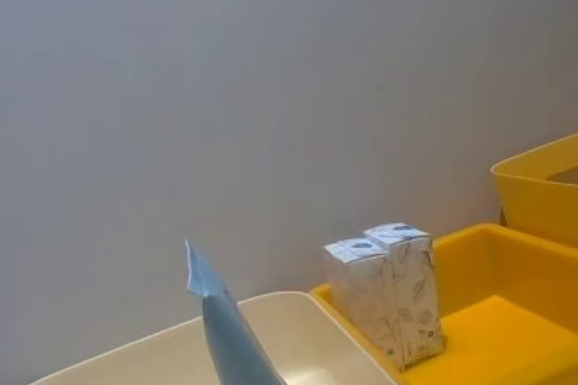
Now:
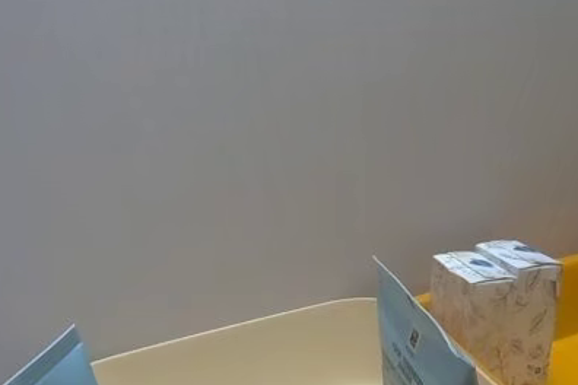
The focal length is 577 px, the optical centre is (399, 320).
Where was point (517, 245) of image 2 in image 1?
[397, 226]
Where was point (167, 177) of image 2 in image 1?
[75, 213]
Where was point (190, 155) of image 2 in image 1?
[92, 191]
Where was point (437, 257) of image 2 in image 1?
[326, 247]
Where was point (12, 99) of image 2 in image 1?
out of view
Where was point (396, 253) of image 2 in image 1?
[296, 250]
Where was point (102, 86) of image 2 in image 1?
[5, 145]
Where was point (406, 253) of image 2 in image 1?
[306, 249]
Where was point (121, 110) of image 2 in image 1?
[25, 162]
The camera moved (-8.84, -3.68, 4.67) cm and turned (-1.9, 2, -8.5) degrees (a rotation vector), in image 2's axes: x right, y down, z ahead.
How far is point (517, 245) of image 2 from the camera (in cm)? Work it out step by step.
Match in image 1: (397, 226)
Lens distortion: small
With the camera's turn undone = (397, 226) rotated by (1.9, -2, 8.5) degrees = (392, 206)
Shift in x = 392 - 517 = -125 px
Pixels from centre = 392 - 399 = -7 px
Depth = (focal length × move right - pixels from centre × move ahead) / shift = (577 × (-8.84) - (-7) × 4.67) / (-125) = (-5100.68 - (-32.69)) / (-125) = -5067.99 / (-125) = 40.5 cm
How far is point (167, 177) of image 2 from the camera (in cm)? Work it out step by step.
Match in image 1: (75, 213)
Lens distortion: small
With the camera's turn undone = (75, 213) rotated by (1.9, -2, 8.5) degrees = (67, 141)
Shift in x = 67 - 167 = -100 px
Pixels from centre = 67 - 399 = -332 px
Depth = (focal length × move right - pixels from centre × move ahead) / shift = (577 × (-8.84) - (-332) × 4.67) / (-100) = (-5100.68 - (-1550.44)) / (-100) = -3550.24 / (-100) = 35.5 cm
